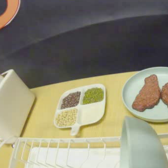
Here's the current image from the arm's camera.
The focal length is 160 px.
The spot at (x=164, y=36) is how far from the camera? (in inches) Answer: 20.1 in
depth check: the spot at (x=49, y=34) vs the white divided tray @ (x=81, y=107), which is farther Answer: the spot at (x=49, y=34)
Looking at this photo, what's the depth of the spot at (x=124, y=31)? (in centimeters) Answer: 54.0 cm
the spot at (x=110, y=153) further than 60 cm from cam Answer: no
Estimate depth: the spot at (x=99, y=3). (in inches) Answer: 19.4 in
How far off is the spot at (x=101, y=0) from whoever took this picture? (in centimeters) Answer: 48.5 cm
